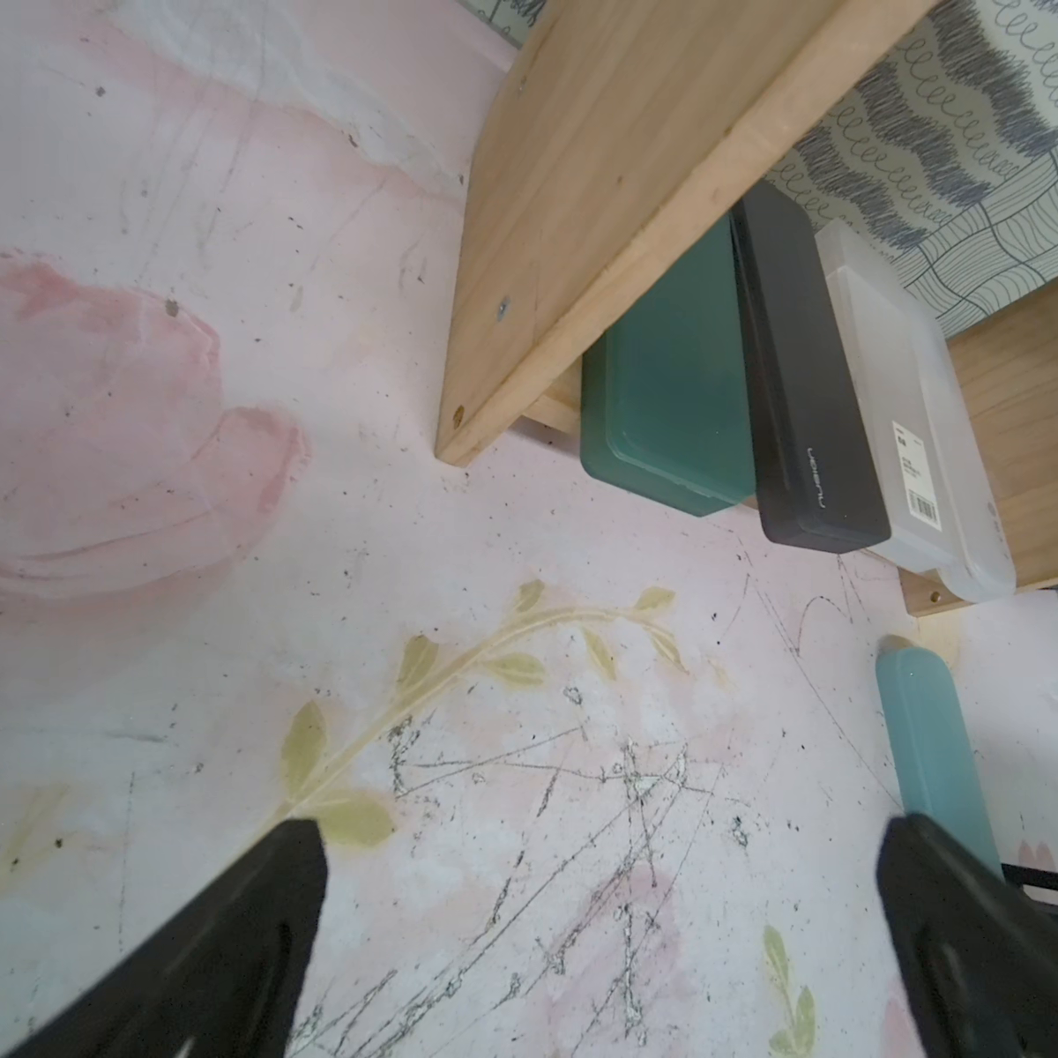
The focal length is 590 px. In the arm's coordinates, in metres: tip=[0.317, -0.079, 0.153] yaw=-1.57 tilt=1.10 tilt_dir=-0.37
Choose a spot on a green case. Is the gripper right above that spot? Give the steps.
Green case: at (663, 406)
Spot straight below the gripper: (362, 862)
Error right in the image ≈ 0.054 m
Error up in the image ≈ 0.136 m
Image right, in the arm's axes = (cos(yaw), sin(yaw)) = (cos(-1.57), sin(-1.57)) = (0.001, -1.000)
Image up, in the arm's axes = (-sin(yaw), cos(yaw)) = (1.000, 0.001)
Move = error right × image right + error up × image up = 0.054 × (0.001, -1.000) + 0.136 × (1.000, 0.001) = (0.136, -0.054) m
Target = tip + move = (0.317, -0.079) + (0.136, -0.054) = (0.453, -0.133) m
Length of the move = √(0.136² + (-0.054)²) = 0.146 m
Lined up (within 0.02 m)? 0.146 ≥ 0.02, so no
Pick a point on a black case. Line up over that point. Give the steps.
Black case: at (816, 475)
Spot straight below the gripper: (362, 862)
Error right in the image ≈ 0.144 m
Error up in the image ≈ 0.141 m
Image right, in the arm's axes = (cos(yaw), sin(yaw)) = (cos(-1.57), sin(-1.57)) = (0.001, -1.000)
Image up, in the arm's axes = (-sin(yaw), cos(yaw)) = (1.000, 0.001)
Move = error right × image right + error up × image up = 0.144 × (0.001, -1.000) + 0.141 × (1.000, 0.001) = (0.141, -0.144) m
Target = tip + move = (0.317, -0.079) + (0.141, -0.144) = (0.458, -0.223) m
Length of the move = √(0.141² + (-0.144)²) = 0.202 m
Already lined up (within 0.02 m)? 0.202 ≥ 0.02, so no
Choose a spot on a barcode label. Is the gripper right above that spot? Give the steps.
Barcode label: at (910, 450)
Spot straight below the gripper: (362, 862)
Error right in the image ≈ 0.239 m
Error up in the image ≈ 0.192 m
Image right, in the arm's axes = (cos(yaw), sin(yaw)) = (cos(-1.57), sin(-1.57)) = (0.001, -1.000)
Image up, in the arm's axes = (-sin(yaw), cos(yaw)) = (1.000, 0.001)
Move = error right × image right + error up × image up = 0.239 × (0.001, -1.000) + 0.192 × (1.000, 0.001) = (0.192, -0.239) m
Target = tip + move = (0.317, -0.079) + (0.192, -0.239) = (0.509, -0.318) m
Length of the move = √(0.192² + (-0.239)²) = 0.307 m
Lined up (within 0.02 m)? 0.307 ≥ 0.02, so no
